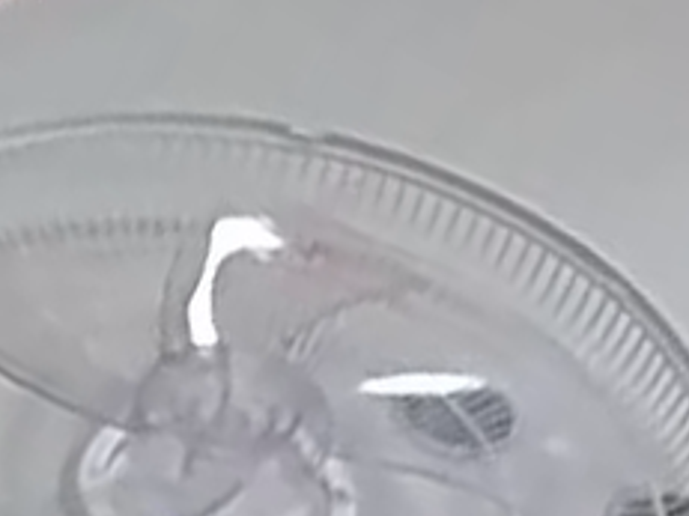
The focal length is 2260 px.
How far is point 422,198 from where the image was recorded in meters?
1.18

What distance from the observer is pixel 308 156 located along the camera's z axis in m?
1.19

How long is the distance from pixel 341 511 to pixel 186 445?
0.289 ft

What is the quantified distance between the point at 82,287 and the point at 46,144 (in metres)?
0.13

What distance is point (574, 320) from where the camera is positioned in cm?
118.3

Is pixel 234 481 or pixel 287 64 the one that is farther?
pixel 287 64

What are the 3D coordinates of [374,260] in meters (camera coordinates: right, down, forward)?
(0.015, 0.002, 1.212)

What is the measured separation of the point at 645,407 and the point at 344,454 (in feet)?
0.61

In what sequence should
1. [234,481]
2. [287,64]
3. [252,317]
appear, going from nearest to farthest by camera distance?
[234,481] → [252,317] → [287,64]

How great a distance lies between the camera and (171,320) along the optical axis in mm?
1057

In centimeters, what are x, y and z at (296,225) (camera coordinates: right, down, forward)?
(-2.6, -1.8, 122.1)

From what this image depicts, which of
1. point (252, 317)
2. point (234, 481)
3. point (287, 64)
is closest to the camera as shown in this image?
point (234, 481)

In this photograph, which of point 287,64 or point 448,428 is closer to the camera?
point 448,428

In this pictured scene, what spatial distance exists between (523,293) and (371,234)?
8.4cm

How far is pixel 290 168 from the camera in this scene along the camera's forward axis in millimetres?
1196

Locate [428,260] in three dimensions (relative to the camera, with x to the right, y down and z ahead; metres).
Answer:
(0.043, 0.002, 1.194)

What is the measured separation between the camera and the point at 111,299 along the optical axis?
112.8 centimetres

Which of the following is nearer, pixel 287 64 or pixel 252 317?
pixel 252 317

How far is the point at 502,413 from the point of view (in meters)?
1.12

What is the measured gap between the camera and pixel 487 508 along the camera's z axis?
1060mm

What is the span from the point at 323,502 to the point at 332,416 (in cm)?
4.1

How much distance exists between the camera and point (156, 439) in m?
1.02

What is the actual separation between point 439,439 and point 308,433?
86 millimetres
